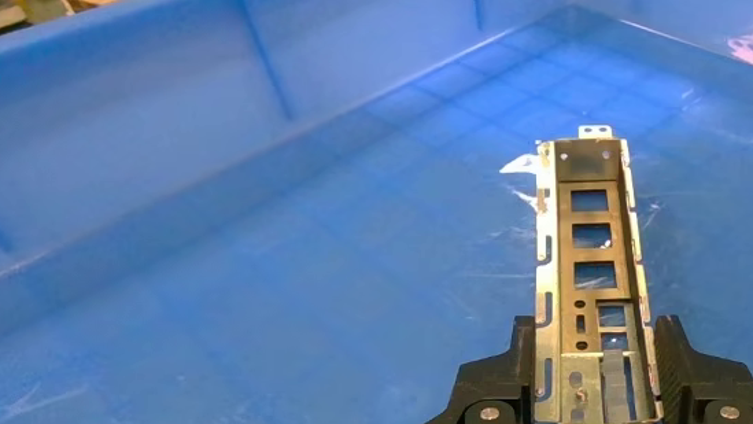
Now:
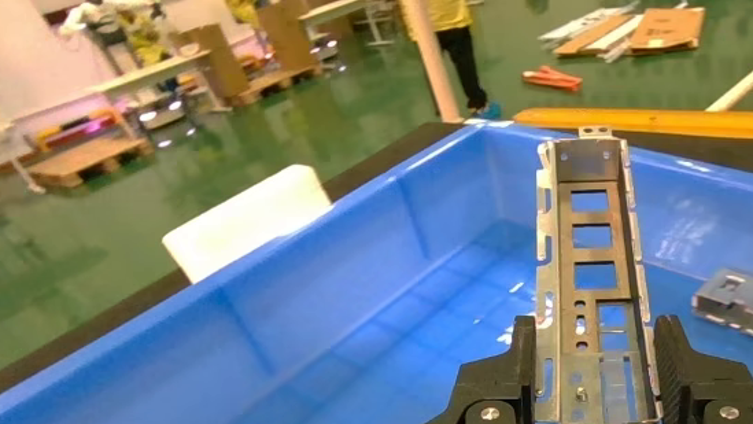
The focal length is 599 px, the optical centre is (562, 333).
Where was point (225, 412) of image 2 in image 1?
[236, 149]
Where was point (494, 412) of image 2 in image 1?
on the gripper
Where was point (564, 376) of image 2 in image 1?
moved
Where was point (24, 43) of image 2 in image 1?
out of view
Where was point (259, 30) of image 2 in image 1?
out of view
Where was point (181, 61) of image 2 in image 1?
out of view
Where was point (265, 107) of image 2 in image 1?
out of view
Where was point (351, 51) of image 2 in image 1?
out of view
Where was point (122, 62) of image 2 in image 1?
out of view
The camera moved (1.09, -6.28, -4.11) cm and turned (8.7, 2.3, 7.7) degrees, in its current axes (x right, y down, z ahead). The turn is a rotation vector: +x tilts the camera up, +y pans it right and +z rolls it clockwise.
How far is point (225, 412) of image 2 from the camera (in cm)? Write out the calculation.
In image 1: (236, 149)
Lens distortion: small
With the camera's turn undone = (236, 149) rotated by (-8.7, -2.3, -7.7) degrees = (198, 287)
Shift in y = 287 - 412 = -125 px
Pixels from centre = 287 - 333 = -46 px
Depth = (focal length × move down - pixels from centre × move ahead) / shift = (599 × (-6.28) - (-46) × (-4.11)) / (-125) = (-3761.72 - 189.06) / (-125) = -3950.78 / (-125) = 31.6 cm
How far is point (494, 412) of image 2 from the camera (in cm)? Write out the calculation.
In image 1: it moves with the camera, so can't triangulate
Depth by eye ≈ 12.2 cm
